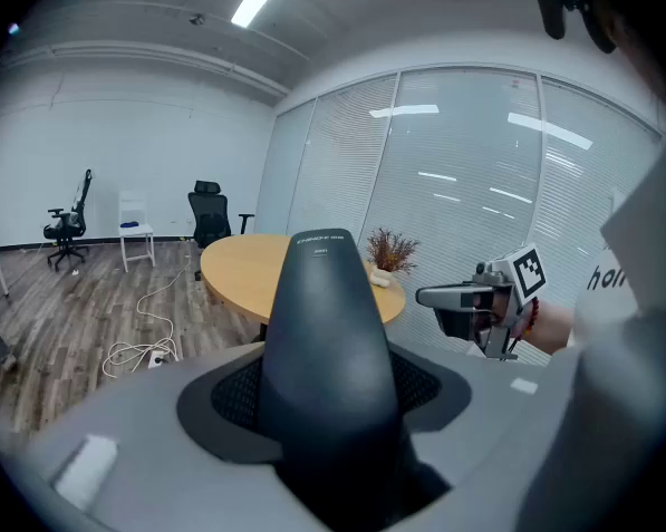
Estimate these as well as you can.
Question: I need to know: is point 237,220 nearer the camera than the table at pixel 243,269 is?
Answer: nope

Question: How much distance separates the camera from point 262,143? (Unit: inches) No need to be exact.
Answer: It's about 94 inches away.

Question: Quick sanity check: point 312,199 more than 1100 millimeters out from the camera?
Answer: yep

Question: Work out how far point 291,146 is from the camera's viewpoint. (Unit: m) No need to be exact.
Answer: 1.97 meters or so.

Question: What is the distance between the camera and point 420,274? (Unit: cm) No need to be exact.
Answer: Estimated at 108 centimeters.

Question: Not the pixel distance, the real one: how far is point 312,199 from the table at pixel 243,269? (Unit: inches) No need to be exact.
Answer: They're about 54 inches apart.

